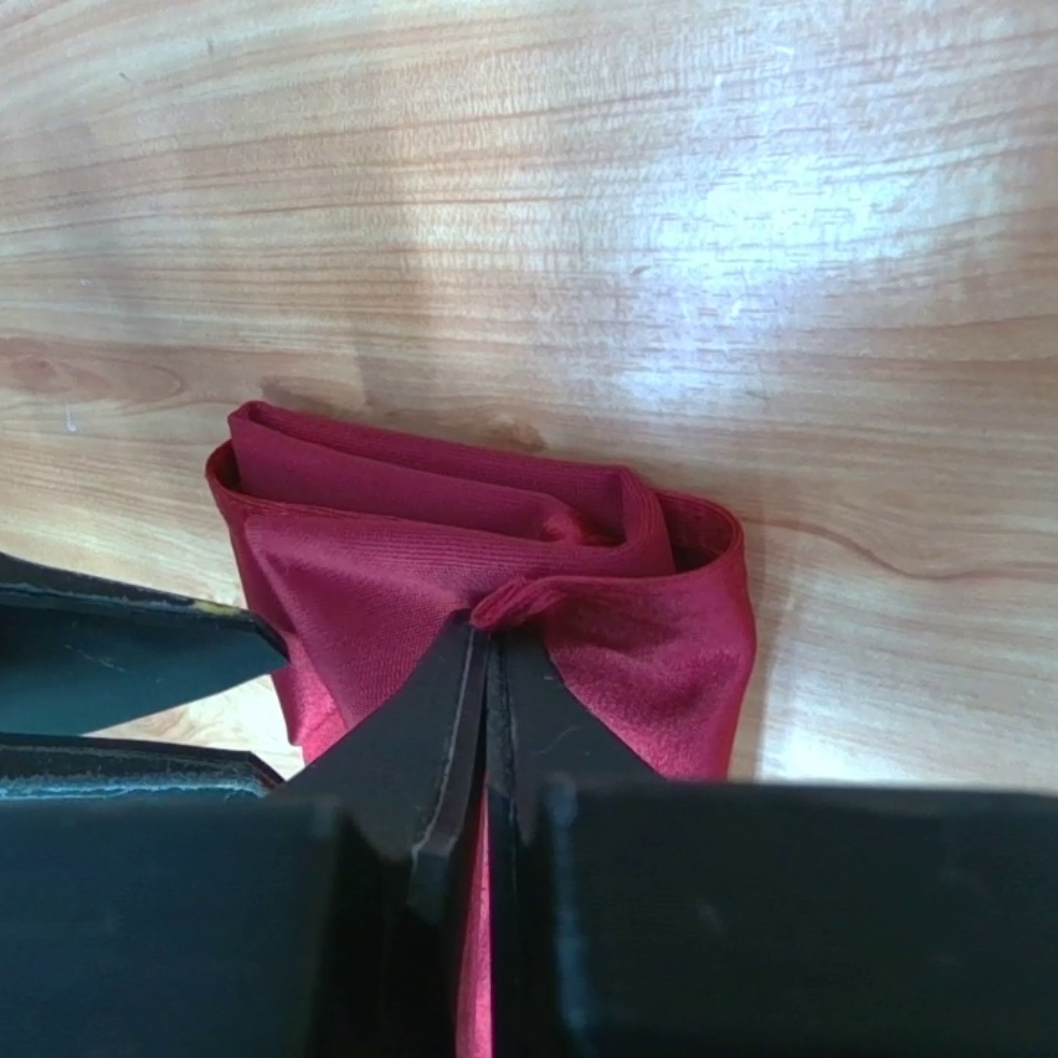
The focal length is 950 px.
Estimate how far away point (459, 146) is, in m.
0.132
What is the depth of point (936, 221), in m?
0.102
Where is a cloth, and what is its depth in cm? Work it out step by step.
Position in the image: (397, 526)
Edge pixels: (240, 572), (752, 664)
Size in the image = sqrt((752 - 240)^2 + (664 - 572)^2) = 520 px
True size ≈ 8.6 cm
Distance = focal length * true size / size in the image = 950 * 8.6 / 520 = 15.7 cm
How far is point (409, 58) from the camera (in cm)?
13.0
